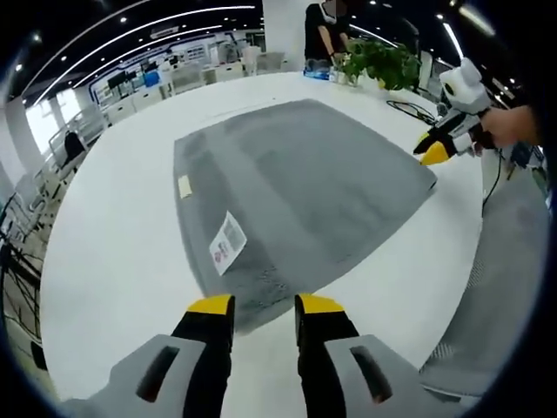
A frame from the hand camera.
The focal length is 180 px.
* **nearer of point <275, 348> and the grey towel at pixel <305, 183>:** Point <275, 348>.
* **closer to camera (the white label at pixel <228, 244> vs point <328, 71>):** The white label at pixel <228, 244>.
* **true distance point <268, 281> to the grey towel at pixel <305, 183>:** 0.13 m.
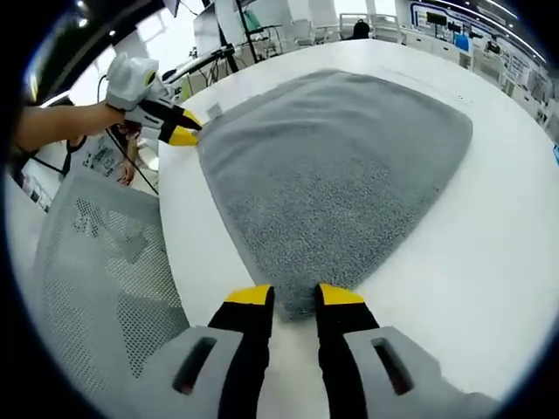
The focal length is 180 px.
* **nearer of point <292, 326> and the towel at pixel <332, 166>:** Point <292, 326>.
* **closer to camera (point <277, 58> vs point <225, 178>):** Point <225, 178>.
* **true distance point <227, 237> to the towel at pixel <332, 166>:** 0.13 m.
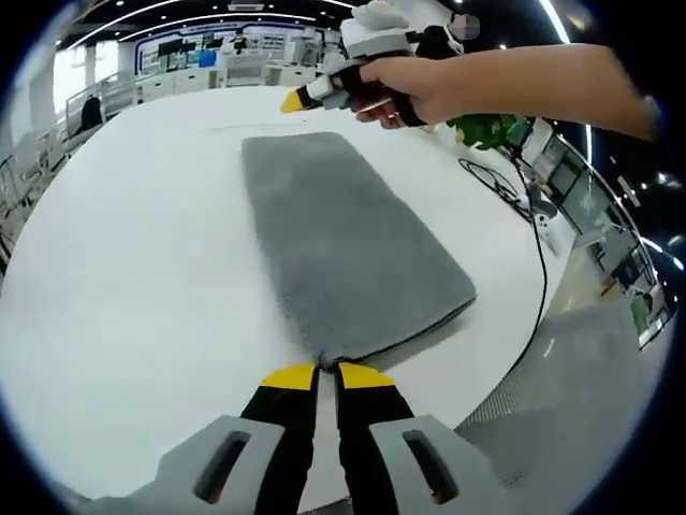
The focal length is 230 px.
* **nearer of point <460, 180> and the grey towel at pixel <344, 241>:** The grey towel at pixel <344, 241>.
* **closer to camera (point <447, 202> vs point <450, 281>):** Point <450, 281>.
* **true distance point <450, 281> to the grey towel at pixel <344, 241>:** 0.11 m.
